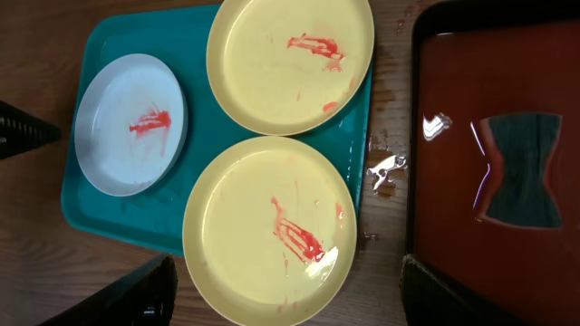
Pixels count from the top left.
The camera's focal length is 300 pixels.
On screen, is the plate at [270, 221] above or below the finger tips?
Above
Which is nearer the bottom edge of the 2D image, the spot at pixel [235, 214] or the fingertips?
The fingertips
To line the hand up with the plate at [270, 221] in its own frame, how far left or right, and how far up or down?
Left by 0.7 inches and down by 4.4 inches
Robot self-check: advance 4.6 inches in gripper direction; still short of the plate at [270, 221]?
Yep
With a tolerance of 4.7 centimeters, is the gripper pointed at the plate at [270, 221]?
Nope
